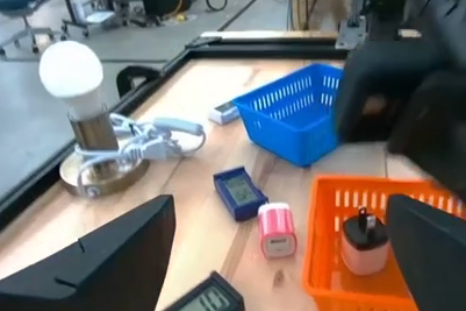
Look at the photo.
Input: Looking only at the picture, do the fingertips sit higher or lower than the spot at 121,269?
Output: In the picture, the fingertips appear higher than the spot at 121,269.
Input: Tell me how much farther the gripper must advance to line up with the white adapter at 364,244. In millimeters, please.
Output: Estimated 131 millimeters.
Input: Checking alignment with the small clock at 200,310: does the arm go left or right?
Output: That's left.
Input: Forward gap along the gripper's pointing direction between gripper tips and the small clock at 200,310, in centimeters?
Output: Something like 10.8 centimeters.
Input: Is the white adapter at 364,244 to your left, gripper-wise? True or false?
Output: False
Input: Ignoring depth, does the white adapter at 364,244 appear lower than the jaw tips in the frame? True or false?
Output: True.
